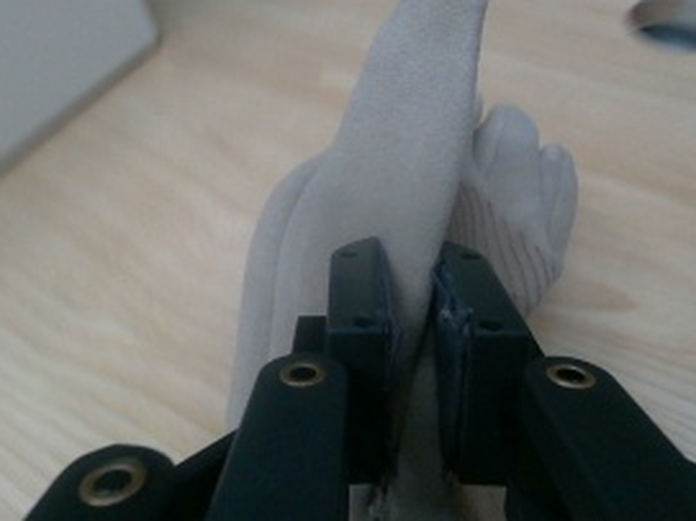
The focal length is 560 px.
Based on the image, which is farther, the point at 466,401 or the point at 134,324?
the point at 134,324

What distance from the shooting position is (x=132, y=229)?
22.7cm

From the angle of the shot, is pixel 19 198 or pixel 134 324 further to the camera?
pixel 19 198

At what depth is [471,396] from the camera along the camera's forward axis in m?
0.076

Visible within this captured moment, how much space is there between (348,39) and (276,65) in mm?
40

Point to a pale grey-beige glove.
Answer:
(409, 121)

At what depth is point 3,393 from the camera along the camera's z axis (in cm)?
18.9

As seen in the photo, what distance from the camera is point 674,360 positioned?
168mm

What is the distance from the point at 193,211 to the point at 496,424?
179 millimetres

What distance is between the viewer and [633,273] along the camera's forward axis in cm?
18.7

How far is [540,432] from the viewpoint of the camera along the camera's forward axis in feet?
0.212

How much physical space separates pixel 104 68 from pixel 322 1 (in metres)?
0.123

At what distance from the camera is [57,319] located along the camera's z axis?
20.5 cm

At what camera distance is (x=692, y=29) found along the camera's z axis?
26.6 centimetres

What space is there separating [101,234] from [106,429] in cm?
8.5

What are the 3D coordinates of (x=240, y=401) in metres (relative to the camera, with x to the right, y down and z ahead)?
(-0.033, 0.044, 0.172)

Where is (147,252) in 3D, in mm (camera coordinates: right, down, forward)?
(-78, -3, 218)
